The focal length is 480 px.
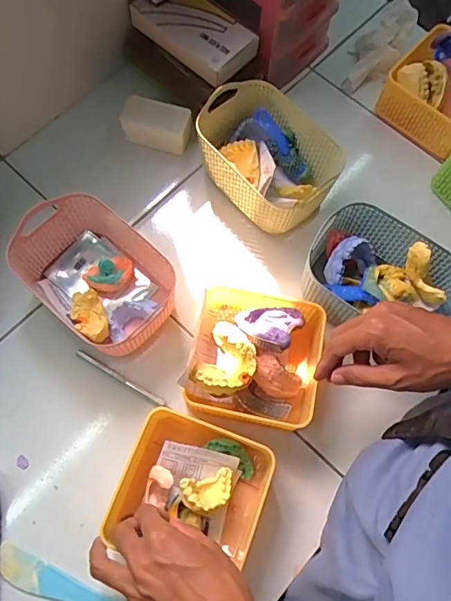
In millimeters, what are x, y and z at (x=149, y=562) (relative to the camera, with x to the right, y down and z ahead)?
(-58, 200, 366)

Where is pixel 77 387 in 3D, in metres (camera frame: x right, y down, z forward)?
(-0.164, 0.097, 0.530)

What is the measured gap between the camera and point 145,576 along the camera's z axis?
36.4 centimetres

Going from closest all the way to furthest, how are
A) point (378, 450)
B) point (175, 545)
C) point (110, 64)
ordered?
point (175, 545), point (378, 450), point (110, 64)

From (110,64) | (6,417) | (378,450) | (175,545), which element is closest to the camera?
(175,545)

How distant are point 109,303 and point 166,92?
287mm

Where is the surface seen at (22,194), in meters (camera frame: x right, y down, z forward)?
(-0.258, -0.135, 0.611)

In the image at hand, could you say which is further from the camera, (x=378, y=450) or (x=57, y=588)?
(x=57, y=588)

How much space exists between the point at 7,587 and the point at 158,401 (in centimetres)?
22.4

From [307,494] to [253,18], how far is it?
561mm

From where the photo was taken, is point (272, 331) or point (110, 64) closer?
point (272, 331)

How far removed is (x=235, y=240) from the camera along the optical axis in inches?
23.68

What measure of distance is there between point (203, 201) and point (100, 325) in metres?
0.215

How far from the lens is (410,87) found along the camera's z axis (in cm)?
60.0

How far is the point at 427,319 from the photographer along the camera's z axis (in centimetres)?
39.9

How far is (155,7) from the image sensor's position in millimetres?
601

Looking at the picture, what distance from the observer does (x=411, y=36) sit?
27.73 inches

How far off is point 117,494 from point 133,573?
0.091 metres

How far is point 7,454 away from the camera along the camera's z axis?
19.88 inches

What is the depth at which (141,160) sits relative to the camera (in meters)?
0.650

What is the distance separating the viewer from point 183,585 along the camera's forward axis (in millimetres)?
356

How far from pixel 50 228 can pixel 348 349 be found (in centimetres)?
34.8

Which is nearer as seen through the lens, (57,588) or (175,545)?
(175,545)
